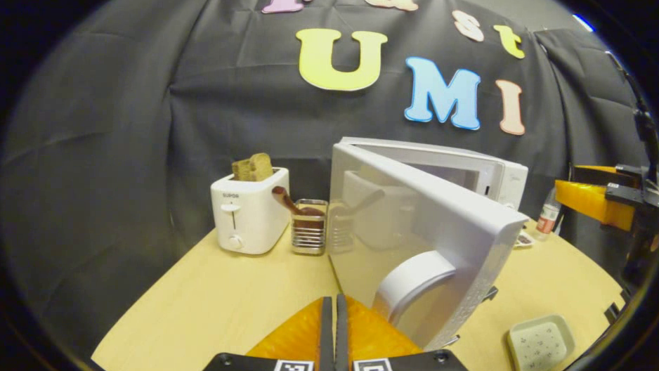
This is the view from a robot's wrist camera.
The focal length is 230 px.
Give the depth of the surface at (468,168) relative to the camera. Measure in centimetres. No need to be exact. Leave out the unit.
41
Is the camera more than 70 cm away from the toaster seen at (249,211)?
no
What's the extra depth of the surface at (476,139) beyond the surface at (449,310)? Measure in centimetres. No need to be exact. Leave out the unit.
75
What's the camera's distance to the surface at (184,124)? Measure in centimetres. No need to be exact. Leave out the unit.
70
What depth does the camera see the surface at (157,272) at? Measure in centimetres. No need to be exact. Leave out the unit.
61
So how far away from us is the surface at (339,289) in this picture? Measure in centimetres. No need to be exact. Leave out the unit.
39
